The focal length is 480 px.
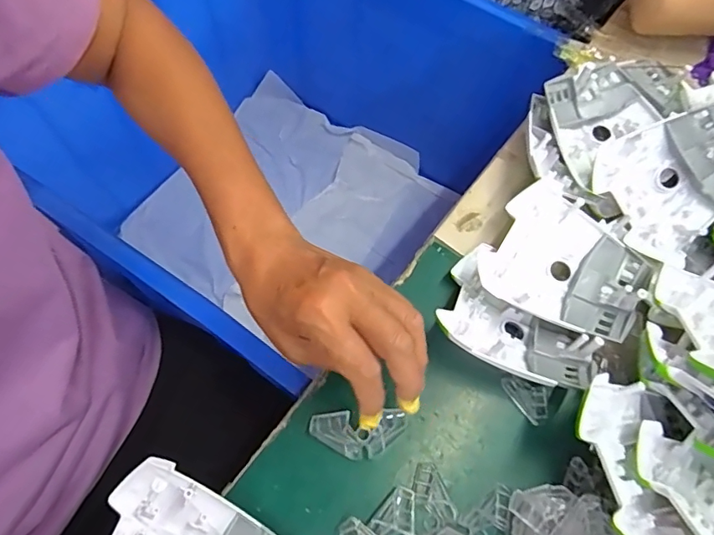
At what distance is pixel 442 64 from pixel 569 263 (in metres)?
0.436

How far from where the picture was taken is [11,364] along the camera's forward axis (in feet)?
1.034

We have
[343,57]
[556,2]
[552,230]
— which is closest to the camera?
[552,230]

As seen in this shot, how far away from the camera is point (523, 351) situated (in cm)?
33.4

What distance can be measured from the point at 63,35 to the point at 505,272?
0.315m

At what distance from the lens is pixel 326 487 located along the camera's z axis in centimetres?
31.1

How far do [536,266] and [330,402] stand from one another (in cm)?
17.7

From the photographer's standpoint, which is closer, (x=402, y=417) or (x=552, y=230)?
(x=402, y=417)

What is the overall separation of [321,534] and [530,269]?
226mm

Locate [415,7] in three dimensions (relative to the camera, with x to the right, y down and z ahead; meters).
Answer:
(0.076, -0.337, 0.623)

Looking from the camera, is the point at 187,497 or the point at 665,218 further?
the point at 665,218

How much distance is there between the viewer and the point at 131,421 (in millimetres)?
415

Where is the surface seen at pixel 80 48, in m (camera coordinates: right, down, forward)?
(-0.172, -0.137, 0.306)

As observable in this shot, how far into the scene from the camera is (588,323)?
33.5 cm

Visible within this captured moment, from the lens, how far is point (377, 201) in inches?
32.93

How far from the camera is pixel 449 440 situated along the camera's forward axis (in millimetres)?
324

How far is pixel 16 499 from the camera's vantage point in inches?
13.39

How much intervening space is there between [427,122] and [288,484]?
0.626m

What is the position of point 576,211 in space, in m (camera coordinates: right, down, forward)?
(0.163, -0.042, 0.355)

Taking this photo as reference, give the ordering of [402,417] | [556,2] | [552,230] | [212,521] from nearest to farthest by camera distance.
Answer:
1. [212,521]
2. [402,417]
3. [552,230]
4. [556,2]

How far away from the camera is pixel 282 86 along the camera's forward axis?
2.954 feet

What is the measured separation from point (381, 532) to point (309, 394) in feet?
0.314

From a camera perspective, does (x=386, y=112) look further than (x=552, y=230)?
Yes
